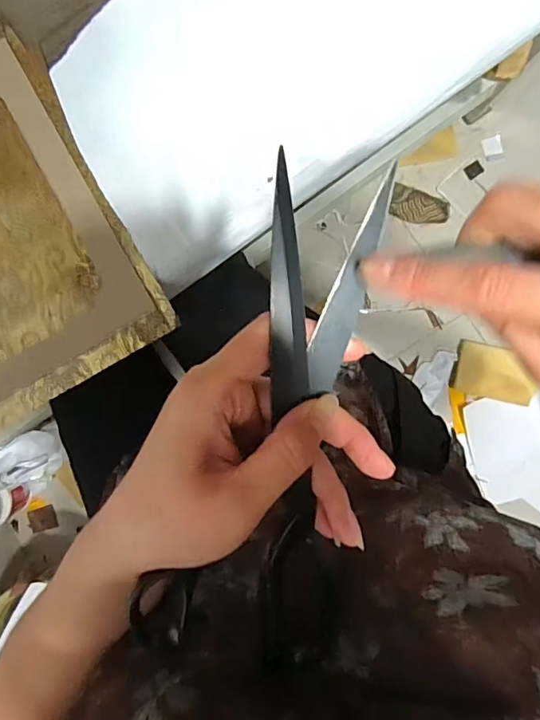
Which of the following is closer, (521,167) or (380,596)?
(380,596)

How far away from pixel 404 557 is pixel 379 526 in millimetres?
22

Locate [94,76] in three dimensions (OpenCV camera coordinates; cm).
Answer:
(-13.5, -21.9, 35.3)

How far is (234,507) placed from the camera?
0.199 m

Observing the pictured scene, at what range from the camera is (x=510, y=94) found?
3.398ft

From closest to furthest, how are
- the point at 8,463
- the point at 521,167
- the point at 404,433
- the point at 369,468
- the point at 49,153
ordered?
the point at 369,468, the point at 49,153, the point at 404,433, the point at 8,463, the point at 521,167

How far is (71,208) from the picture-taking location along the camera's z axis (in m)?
0.363

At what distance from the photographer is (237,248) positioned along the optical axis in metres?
0.388

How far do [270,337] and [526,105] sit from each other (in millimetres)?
1101

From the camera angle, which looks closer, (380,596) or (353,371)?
(380,596)

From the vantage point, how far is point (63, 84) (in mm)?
356

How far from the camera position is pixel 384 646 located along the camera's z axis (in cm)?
24.3

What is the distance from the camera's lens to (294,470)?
0.675 ft

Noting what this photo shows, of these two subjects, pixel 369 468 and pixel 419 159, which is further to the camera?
pixel 419 159

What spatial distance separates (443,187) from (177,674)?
3.416 feet

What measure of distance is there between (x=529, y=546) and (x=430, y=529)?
0.143ft

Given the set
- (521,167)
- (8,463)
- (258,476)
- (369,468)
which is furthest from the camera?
(521,167)

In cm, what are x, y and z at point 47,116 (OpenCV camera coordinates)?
(-17.5, -19.3, 35.8)

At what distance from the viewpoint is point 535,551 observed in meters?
0.259

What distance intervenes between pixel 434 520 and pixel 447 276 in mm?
144

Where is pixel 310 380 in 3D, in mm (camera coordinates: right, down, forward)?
(16, 8, 222)

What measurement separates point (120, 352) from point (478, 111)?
0.972 metres

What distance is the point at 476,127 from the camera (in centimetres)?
105.5
